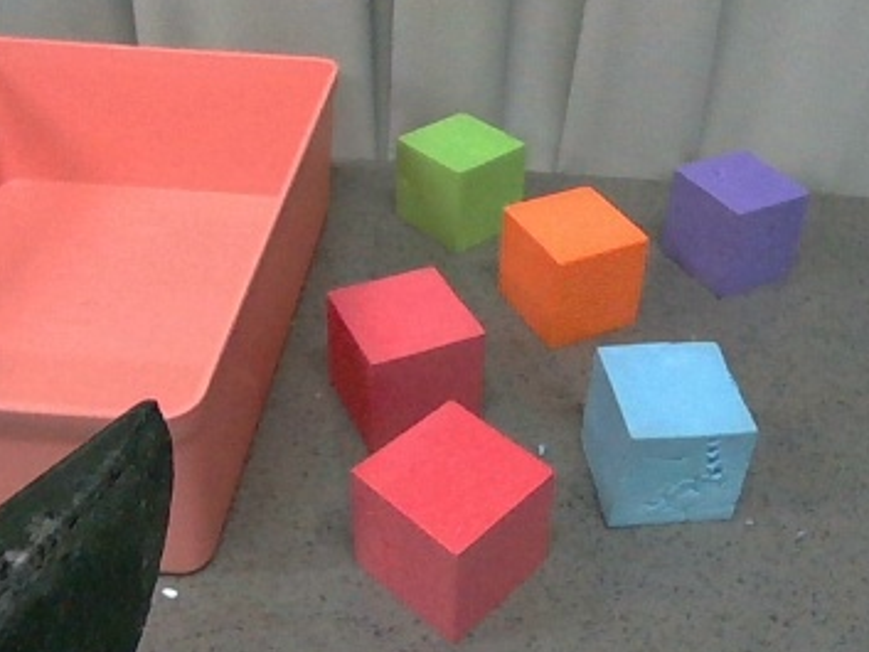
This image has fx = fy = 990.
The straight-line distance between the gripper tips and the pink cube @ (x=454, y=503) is 11.5 inches.
